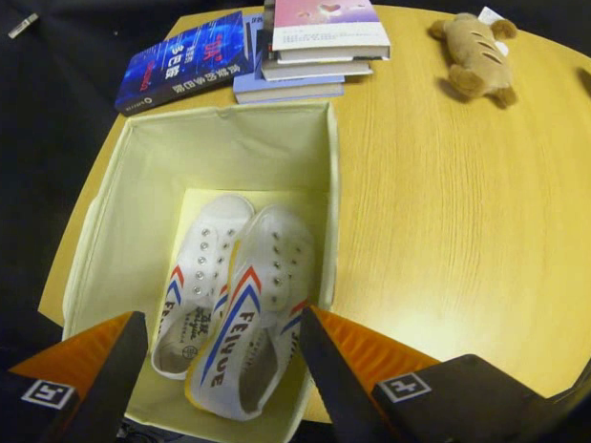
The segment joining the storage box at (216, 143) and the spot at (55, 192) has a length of 27 inches.
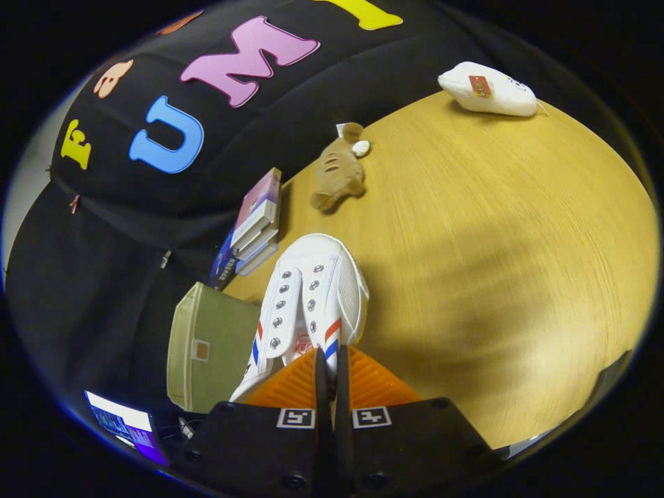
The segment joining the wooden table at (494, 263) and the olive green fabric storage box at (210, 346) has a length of 16 inches.
